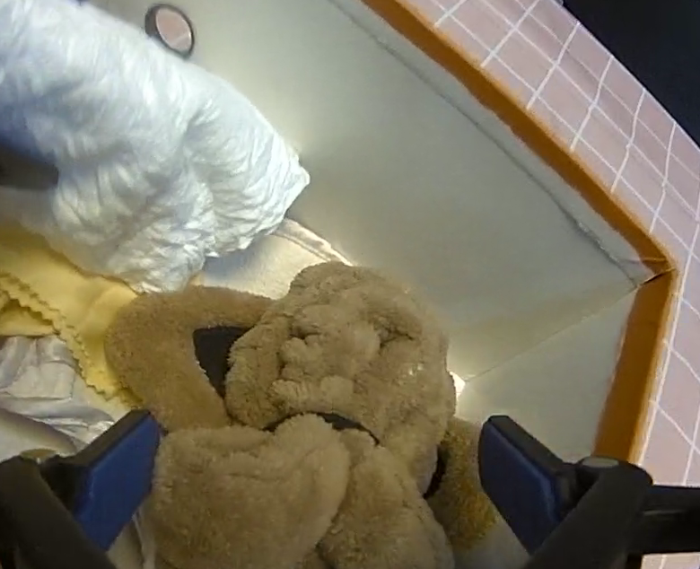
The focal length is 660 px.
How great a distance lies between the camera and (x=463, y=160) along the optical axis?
0.207m

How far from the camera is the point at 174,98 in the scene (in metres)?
0.166

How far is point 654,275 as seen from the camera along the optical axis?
0.647 feet

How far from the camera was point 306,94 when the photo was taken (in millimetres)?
221

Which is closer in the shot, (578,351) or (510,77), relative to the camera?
(578,351)

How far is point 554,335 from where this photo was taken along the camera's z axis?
0.752ft

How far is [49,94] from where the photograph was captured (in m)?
0.138

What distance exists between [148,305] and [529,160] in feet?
0.411

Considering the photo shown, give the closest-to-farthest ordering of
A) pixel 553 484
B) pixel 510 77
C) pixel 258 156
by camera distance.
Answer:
pixel 553 484 < pixel 258 156 < pixel 510 77

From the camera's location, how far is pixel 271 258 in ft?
0.836

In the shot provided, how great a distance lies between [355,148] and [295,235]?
0.171 ft

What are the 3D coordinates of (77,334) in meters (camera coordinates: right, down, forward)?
(-0.081, 0.015, 0.189)

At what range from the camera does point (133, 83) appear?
0.505 feet

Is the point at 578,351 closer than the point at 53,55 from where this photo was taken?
No

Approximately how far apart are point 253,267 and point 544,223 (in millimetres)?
107

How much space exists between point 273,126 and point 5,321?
11.6 centimetres

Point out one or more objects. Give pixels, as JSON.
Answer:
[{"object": "plush toy", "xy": [324, 424]}]

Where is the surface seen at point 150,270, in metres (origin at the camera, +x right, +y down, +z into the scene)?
(-0.061, -0.004, 0.202)
